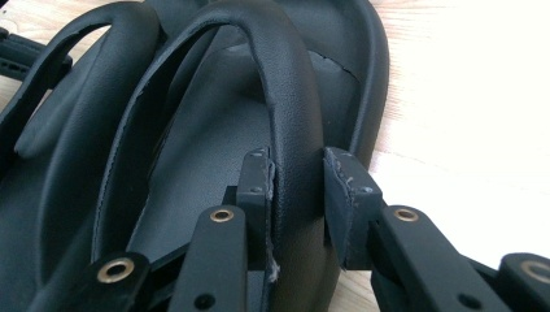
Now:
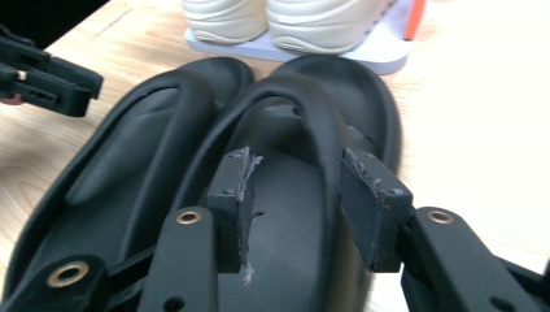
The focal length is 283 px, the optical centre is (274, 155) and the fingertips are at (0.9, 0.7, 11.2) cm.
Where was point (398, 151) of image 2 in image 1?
[386, 82]
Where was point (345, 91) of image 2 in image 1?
[322, 15]
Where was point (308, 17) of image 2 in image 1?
out of view
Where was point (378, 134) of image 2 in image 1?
[358, 66]
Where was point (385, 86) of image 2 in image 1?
[372, 5]
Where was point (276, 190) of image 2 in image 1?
[240, 142]
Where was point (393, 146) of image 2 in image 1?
[377, 78]
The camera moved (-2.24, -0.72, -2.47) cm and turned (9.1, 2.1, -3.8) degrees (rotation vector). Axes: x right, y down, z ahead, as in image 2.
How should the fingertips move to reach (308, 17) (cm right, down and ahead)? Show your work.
In image 1: out of view, so can't triangulate
Estimated depth: about 21.2 cm
Right of the camera = (x - centre x) * depth / focal length = (308 - 274) * 21.2 / 283 = 2.5 cm
Down from the camera = (y - centre y) * depth / focal length = (17 - 155) * 21.2 / 283 = -10.3 cm
From the fingertips = (right, down, depth) - fingertips = (2.5, -10.3, 21.2) - (0.9, 0.7, 11.2) = (1.6, -11.0, 10.0) cm
Would the fingertips close on that exact spot? no
